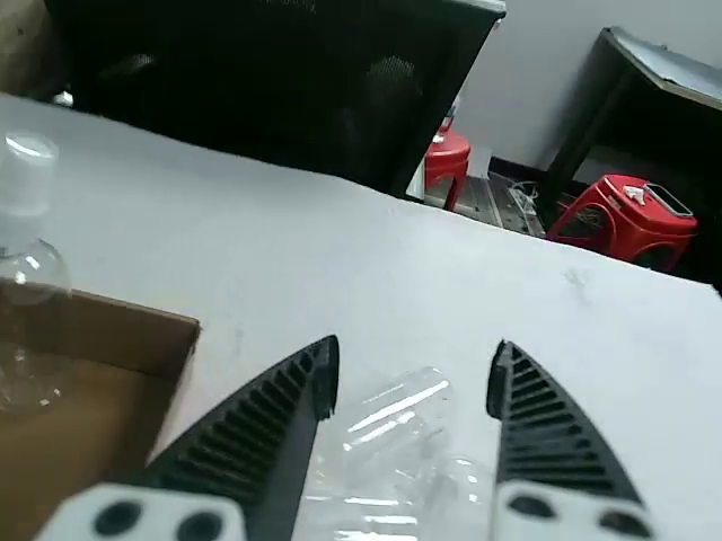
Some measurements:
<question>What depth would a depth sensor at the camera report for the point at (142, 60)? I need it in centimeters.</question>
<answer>54.1</answer>
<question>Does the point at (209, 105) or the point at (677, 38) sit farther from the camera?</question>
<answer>point at (677, 38)</answer>
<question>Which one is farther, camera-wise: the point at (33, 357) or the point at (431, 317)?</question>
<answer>point at (431, 317)</answer>
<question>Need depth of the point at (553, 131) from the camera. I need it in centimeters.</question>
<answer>206.2</answer>
